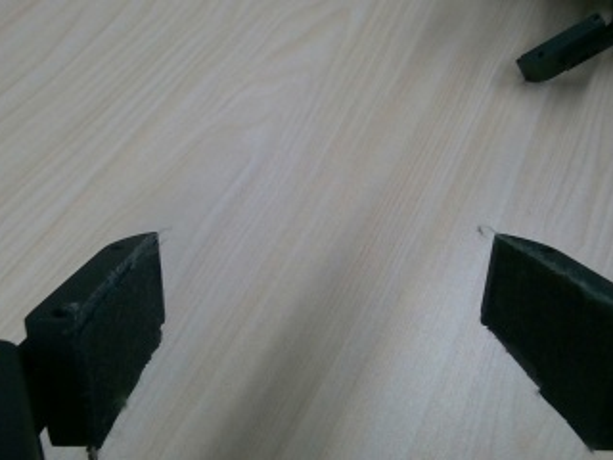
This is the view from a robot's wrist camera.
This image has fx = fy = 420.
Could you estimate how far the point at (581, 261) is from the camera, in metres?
That's 0.203 m.
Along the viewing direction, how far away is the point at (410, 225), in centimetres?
I'd say 20.3 cm.
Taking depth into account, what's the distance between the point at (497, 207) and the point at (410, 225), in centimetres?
It comes to 4.6 cm.
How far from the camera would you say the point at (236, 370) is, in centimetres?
17.0 cm from the camera.
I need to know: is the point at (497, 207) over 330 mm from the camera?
No.
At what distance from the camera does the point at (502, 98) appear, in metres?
0.241 m or so.
